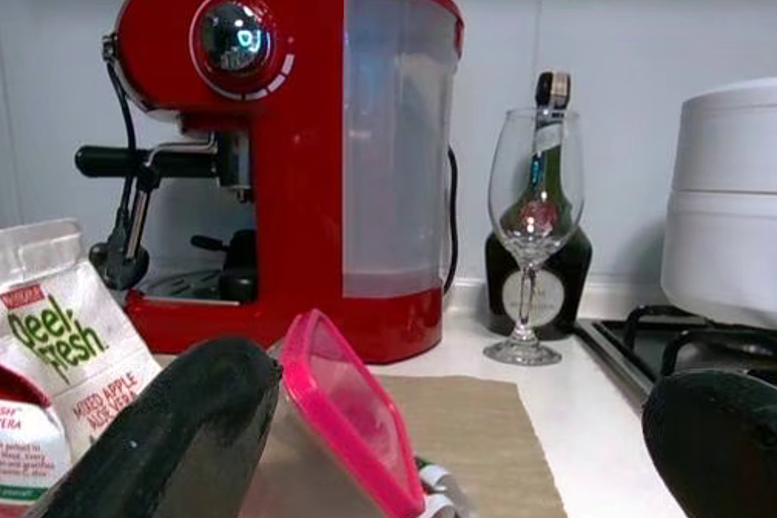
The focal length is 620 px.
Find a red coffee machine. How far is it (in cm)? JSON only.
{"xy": [302, 84], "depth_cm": 42.8}
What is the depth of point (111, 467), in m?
0.063
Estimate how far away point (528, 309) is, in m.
0.542
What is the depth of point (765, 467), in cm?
7.4
